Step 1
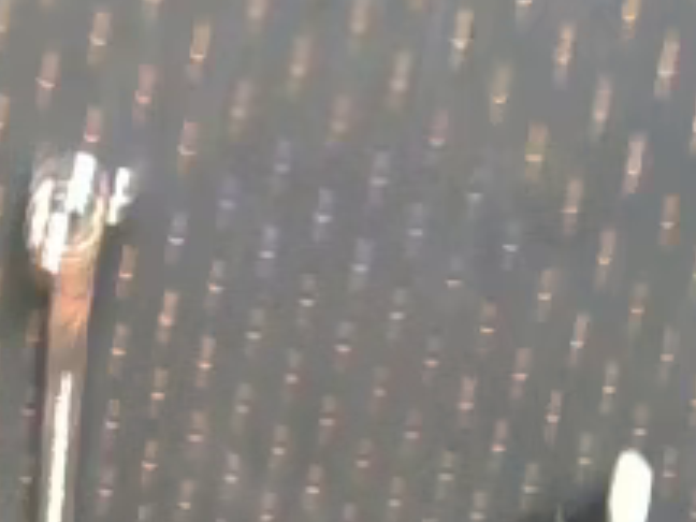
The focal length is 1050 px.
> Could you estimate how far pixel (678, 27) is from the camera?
25.9 cm.
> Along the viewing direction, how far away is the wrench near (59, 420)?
30.3 cm.
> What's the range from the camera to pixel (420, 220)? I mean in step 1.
27.9 cm.
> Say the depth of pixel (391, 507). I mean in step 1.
32.0 cm.
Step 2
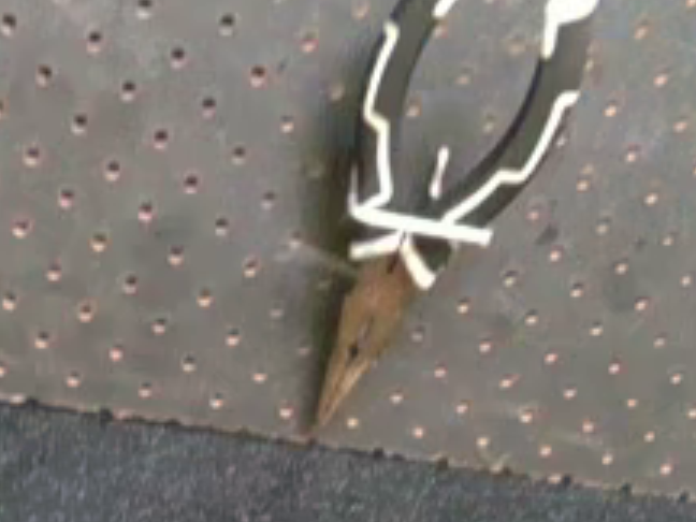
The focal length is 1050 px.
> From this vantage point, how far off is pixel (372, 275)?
35.0 cm.
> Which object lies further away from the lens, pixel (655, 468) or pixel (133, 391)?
Pixel (655, 468).
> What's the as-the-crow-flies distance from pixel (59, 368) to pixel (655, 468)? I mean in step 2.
23.5 cm.
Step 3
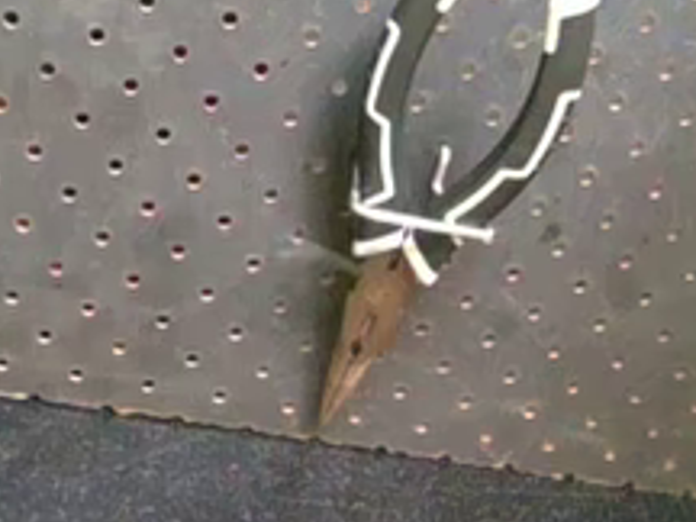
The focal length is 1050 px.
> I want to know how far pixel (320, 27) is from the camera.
32.8 cm.
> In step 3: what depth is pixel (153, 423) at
36.9 cm.
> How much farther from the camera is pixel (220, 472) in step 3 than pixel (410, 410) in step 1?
5.3 cm.
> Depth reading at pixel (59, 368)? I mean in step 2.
35.9 cm.
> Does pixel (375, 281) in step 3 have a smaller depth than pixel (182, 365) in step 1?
No.
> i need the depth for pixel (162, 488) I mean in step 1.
31.6 cm.
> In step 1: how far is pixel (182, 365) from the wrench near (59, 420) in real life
4.3 cm.
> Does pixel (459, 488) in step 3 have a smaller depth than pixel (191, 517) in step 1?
No.
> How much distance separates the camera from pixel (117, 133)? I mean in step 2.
32.9 cm.
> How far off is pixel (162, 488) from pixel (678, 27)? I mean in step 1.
19.0 cm.
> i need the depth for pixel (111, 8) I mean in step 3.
31.3 cm.
